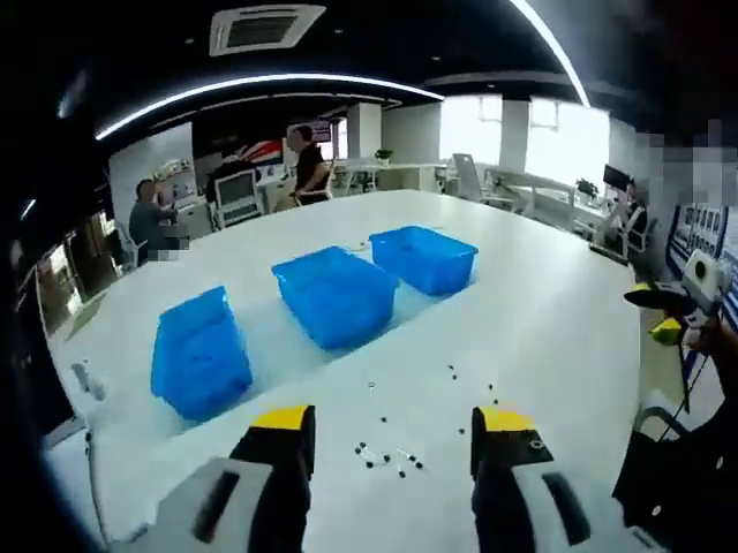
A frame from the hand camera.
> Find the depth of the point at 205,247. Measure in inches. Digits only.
24.3
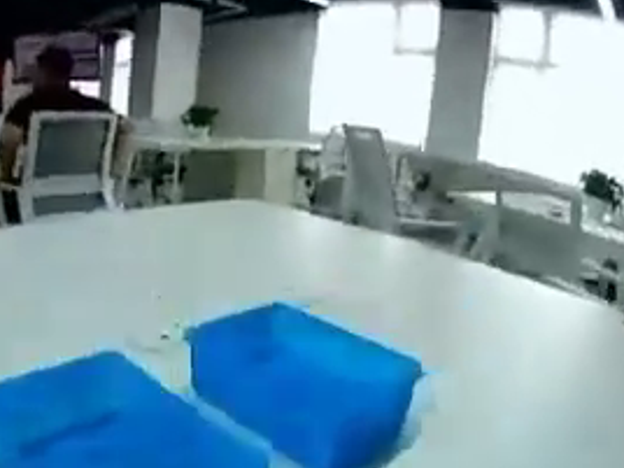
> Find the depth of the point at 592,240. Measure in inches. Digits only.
76.2
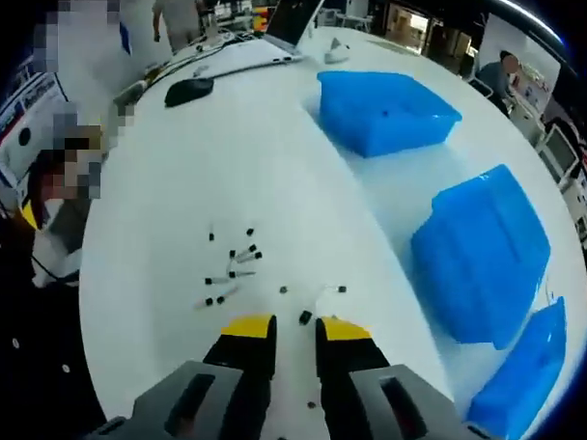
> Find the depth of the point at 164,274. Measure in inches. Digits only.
5.4
